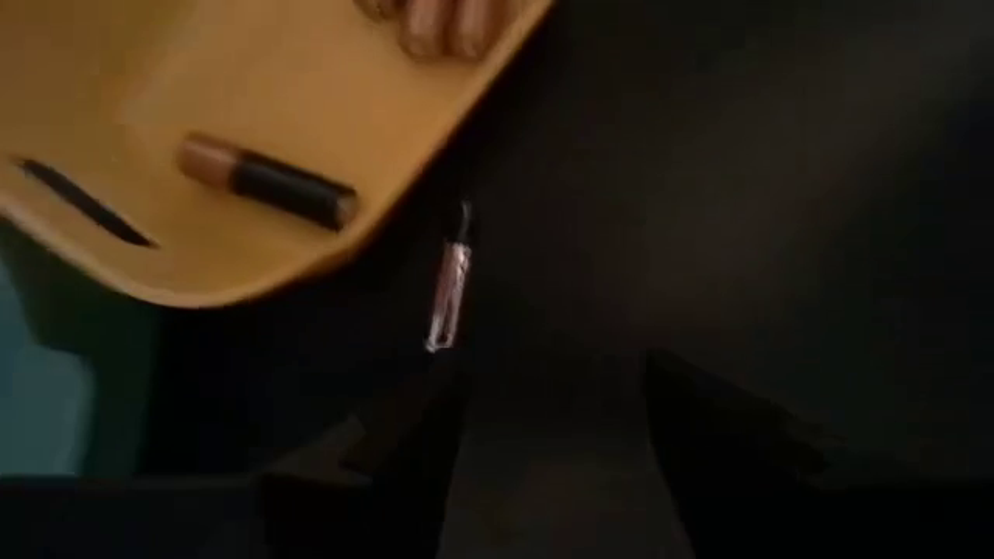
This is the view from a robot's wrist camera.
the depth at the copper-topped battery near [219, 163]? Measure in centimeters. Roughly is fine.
14 centimeters
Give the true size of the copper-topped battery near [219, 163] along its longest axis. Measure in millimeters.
52 millimeters
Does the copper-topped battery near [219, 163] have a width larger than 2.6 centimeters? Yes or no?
No
